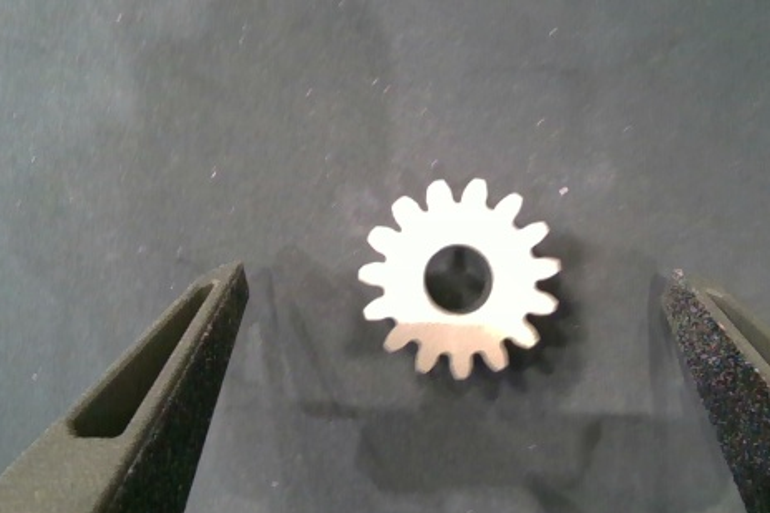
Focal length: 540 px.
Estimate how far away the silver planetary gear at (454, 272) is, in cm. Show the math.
Real span ~ 3.7 cm
Edges: (400, 200), (505, 339)
Span in the image = sqrt((505 - 400)**2 + (339 - 200)**2) = 174 px
Distance from the camera = focal length * real span / span in the image = 540 * 3.7 / 174 = 11.5 cm
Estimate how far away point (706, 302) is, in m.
0.107
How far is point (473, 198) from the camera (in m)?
0.114
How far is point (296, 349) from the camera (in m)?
0.141
